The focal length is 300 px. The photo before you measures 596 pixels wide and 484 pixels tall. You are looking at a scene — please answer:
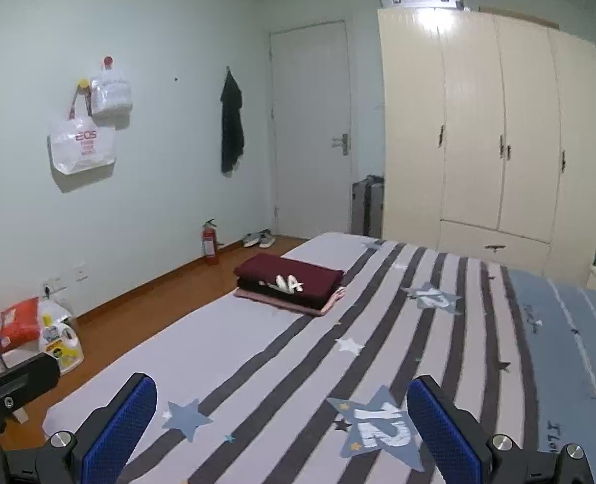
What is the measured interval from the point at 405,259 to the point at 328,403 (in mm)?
836

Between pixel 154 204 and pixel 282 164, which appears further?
pixel 282 164

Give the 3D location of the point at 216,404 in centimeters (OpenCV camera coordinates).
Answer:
(-15.2, 30.1, 49.1)

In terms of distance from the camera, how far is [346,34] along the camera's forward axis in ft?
7.264

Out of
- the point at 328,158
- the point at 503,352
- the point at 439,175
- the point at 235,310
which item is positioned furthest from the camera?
the point at 328,158

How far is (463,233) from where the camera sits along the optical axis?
1739mm

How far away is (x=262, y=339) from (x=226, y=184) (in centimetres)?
206.2

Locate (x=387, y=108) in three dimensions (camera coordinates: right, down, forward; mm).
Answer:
(578, -881, 1781)

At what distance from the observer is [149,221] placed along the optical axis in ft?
6.333

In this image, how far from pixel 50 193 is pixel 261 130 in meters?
1.994

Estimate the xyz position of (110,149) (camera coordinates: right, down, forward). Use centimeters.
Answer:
(-110.9, -61.1, 152.2)

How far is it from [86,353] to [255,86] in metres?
2.598

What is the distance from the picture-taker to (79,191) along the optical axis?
1.432m

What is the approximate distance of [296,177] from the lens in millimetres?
2862

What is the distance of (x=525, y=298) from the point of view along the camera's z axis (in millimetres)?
868

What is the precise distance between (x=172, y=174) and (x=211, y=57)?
1.089 meters

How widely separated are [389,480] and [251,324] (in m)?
0.527

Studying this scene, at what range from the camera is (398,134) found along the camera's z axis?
179.5cm

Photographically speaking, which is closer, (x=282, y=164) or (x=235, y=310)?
(x=235, y=310)

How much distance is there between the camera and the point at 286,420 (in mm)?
460

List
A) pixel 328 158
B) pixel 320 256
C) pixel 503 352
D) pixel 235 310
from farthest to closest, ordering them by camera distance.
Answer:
pixel 328 158
pixel 320 256
pixel 235 310
pixel 503 352

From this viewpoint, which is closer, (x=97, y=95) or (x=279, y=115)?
(x=97, y=95)

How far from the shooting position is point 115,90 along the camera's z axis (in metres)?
1.399
